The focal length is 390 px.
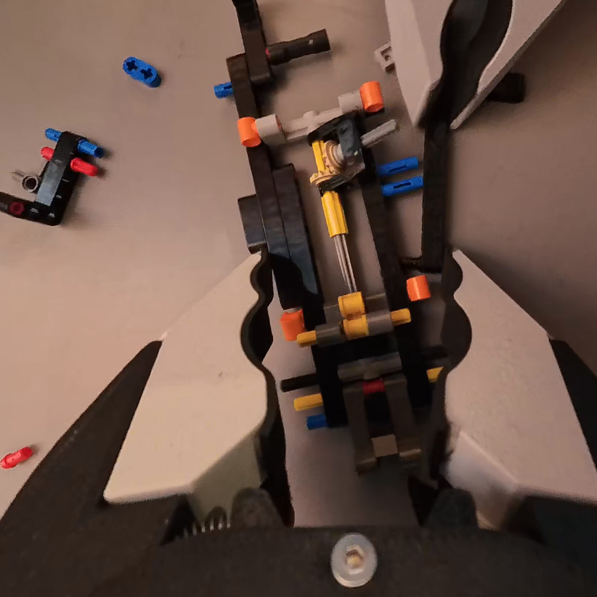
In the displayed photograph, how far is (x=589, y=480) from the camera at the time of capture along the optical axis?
0.06 metres

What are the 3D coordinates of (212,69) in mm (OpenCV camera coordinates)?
(-34, -97, 168)

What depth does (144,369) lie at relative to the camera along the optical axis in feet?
0.29

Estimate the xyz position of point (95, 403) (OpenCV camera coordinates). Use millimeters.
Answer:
(-38, 20, 83)

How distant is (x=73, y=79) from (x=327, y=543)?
0.679 feet

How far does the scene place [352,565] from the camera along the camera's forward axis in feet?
0.17

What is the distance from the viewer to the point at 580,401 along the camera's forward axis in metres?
0.07

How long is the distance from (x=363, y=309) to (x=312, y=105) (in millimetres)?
90

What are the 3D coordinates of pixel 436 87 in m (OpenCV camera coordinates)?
(0.047, -0.071, 0.123)

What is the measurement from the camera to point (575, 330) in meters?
0.13

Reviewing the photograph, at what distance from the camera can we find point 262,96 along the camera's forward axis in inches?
6.43

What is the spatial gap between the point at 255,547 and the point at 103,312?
5.82 inches

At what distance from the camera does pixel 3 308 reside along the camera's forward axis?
187 mm

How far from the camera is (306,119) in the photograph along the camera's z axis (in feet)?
0.48

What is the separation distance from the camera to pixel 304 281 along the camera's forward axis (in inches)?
5.85

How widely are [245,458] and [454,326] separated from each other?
0.06 meters
